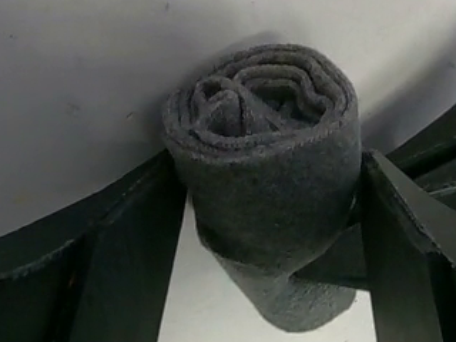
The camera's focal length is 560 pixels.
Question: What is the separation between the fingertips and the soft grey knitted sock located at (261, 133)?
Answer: I estimate 0.024 m.

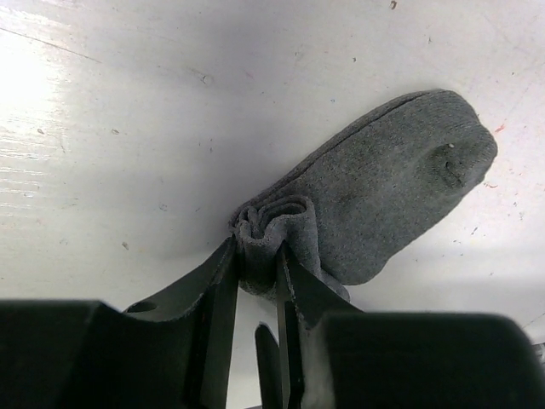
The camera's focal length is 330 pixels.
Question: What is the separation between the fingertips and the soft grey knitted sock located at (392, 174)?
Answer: I estimate 0.075 m.

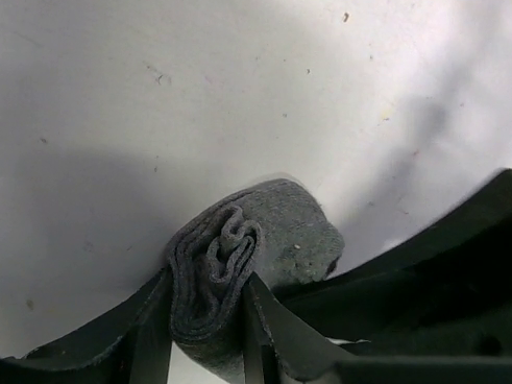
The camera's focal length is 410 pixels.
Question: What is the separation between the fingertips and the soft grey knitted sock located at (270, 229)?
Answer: I estimate 0.032 m.

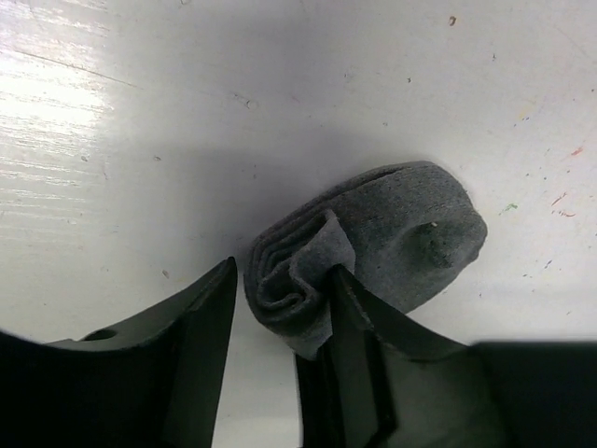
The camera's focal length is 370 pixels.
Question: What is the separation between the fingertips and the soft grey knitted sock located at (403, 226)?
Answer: I estimate 0.054 m.

